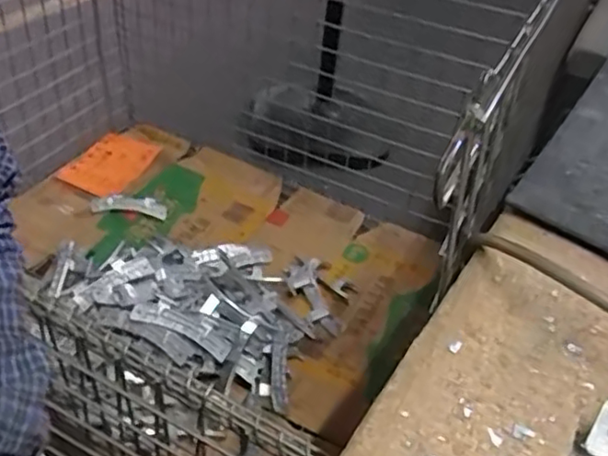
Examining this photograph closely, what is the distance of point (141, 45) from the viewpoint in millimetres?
1564

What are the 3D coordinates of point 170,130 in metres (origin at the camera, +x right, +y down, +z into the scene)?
(-0.343, -0.252, 1.651)

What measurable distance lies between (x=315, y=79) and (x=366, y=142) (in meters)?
0.178

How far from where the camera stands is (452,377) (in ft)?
1.171

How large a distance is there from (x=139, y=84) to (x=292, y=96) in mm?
422

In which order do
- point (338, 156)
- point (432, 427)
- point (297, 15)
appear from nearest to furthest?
point (432, 427) < point (297, 15) < point (338, 156)

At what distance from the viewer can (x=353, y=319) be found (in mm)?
1238

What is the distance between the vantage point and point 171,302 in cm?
101.7

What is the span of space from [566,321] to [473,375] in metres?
0.084

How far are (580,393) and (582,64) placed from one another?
21.18 inches

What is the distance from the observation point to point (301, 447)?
1.876 ft

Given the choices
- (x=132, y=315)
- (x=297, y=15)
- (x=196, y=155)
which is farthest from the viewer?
(x=196, y=155)

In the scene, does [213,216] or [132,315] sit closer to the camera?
[132,315]

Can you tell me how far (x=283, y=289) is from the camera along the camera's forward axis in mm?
1234

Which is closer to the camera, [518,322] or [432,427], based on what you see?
[432,427]

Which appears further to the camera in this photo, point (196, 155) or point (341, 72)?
point (196, 155)

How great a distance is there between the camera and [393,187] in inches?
55.38

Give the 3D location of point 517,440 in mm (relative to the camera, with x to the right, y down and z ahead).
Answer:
(109, 109, 335)

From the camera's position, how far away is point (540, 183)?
50.5cm

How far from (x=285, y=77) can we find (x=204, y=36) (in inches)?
8.51

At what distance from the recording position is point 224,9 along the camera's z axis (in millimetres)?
1404

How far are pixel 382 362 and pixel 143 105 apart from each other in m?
0.895

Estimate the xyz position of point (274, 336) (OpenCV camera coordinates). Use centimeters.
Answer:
(-5.0, 18.1, 108.3)
